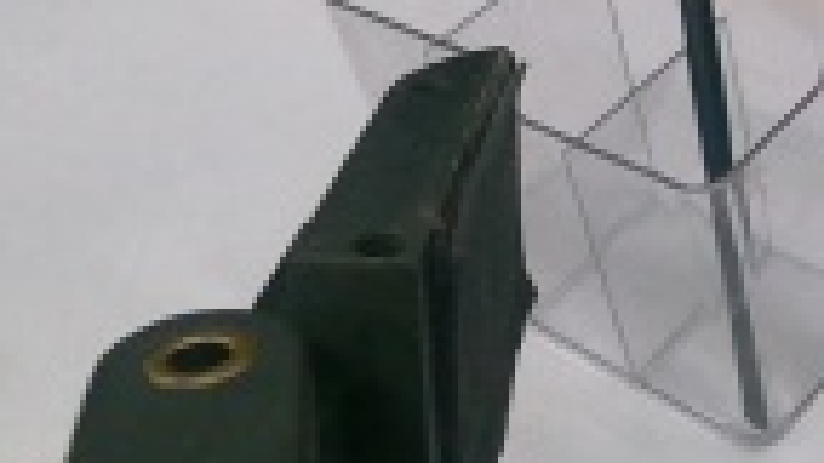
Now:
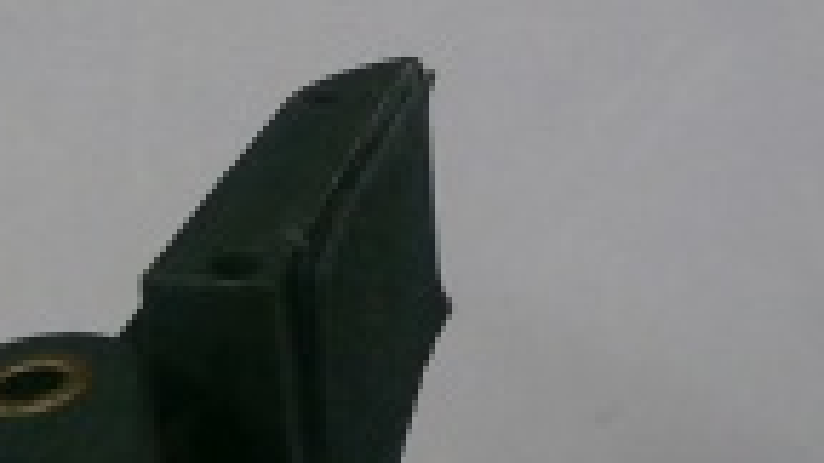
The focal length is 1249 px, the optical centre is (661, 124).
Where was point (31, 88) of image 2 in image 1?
out of view
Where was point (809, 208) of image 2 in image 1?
out of view
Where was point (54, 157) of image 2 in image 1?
out of view
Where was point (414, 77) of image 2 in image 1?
on the gripper
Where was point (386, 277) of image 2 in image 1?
on the gripper
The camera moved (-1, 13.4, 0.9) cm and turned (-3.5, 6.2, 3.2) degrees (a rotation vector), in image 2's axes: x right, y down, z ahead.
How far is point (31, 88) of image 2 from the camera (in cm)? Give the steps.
Match in image 1: out of view, so can't triangulate
Estimated depth ≈ 26.7 cm
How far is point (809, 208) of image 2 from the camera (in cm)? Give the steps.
Match in image 1: out of view, so can't triangulate
Estimated depth ≈ 20.7 cm
